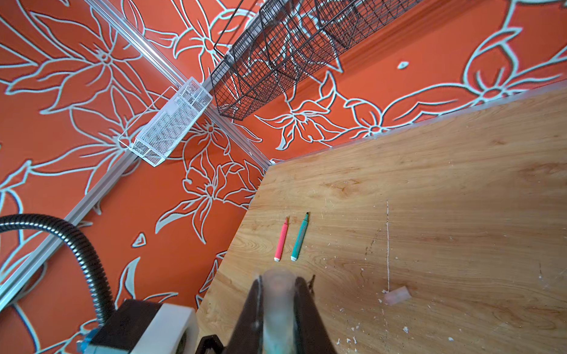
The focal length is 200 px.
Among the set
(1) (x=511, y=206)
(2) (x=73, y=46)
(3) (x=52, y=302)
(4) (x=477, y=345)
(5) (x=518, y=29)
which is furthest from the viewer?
(2) (x=73, y=46)

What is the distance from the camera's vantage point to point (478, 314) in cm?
26.0

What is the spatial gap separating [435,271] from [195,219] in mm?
688

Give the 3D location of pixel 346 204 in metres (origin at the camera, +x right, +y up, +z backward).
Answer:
(0.151, -0.061, -0.498)

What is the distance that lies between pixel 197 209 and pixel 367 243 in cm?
58.4

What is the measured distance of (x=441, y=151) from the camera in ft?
1.35

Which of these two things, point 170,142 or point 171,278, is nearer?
point 170,142

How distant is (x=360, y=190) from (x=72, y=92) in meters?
0.82

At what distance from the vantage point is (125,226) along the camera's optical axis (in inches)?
23.59

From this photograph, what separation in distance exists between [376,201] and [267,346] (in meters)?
0.42

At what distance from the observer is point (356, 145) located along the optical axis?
59.6 centimetres

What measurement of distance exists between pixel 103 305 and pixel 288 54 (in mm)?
543

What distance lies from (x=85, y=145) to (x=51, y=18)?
33.6 cm

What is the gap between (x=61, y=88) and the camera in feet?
1.76

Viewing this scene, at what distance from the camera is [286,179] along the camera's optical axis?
753 mm

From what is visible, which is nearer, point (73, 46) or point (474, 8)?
point (474, 8)

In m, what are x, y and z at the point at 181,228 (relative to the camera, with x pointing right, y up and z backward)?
(-0.352, -0.165, -0.699)

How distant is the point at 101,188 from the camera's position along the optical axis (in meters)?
0.56

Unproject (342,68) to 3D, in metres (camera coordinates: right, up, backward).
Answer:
(0.142, 0.246, -0.492)

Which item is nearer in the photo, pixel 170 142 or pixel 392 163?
pixel 392 163

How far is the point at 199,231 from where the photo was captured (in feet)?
2.42

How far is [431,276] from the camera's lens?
311 millimetres

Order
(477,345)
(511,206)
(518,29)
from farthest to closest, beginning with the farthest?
(518,29)
(511,206)
(477,345)
